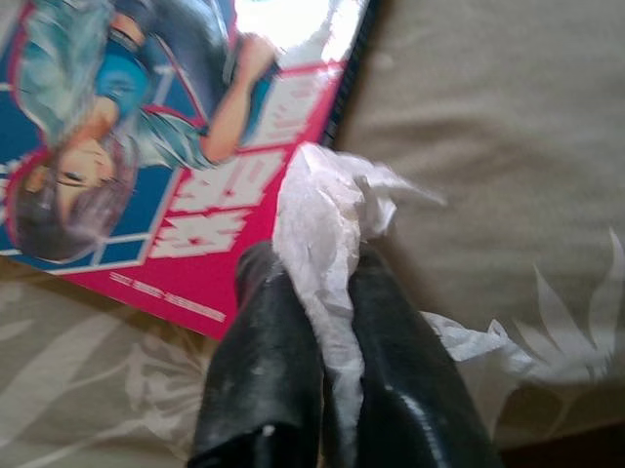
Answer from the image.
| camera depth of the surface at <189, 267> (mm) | 147 |
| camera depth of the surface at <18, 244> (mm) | 158 |
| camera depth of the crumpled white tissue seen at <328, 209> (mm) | 86 |
